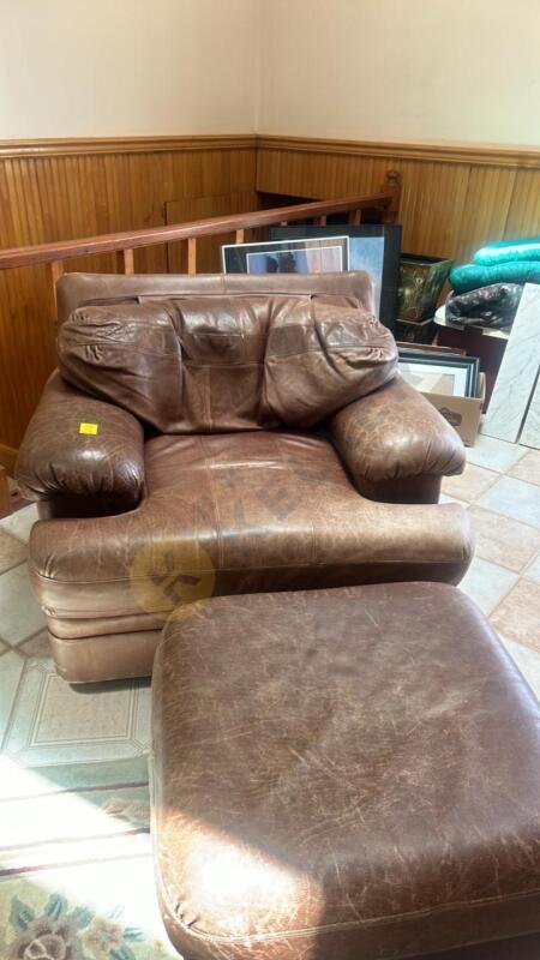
straight-line distance the framed artwork leaning on wall seen at 364,257 to the chair seat cushion seen at 235,532 (m) ... 1.95
direct distance the chair back cushion seen at 227,358–the rolled leather arm seen at 81,454 (m) ... 0.58
more remote of the framed artwork leaning on wall seen at 364,257 and the rolled leather arm seen at 81,454 ... framed artwork leaning on wall
3D distance between the brown leather armchair seen at 226,457 and the cardboard box seen at 462,411 (m) ... 1.25
